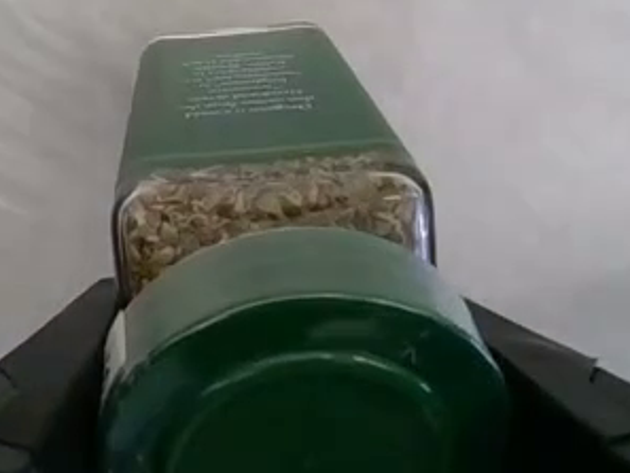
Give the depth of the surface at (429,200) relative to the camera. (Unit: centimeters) ~9.2 cm
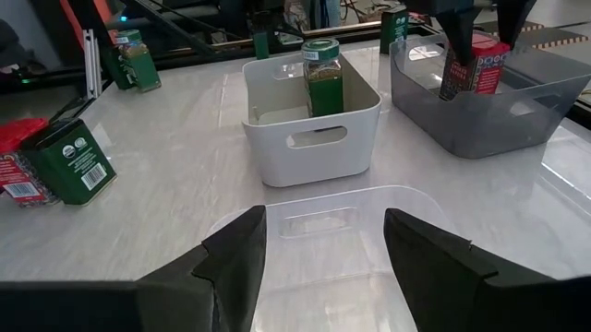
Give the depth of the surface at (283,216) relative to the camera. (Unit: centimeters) ~29.9 cm
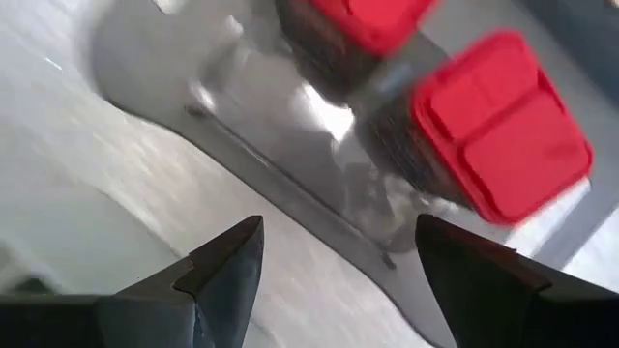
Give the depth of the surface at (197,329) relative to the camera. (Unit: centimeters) ~5.8 cm
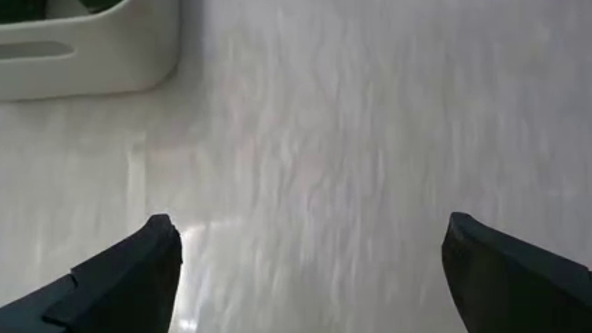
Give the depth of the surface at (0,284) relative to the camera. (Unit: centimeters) ~22.0 cm
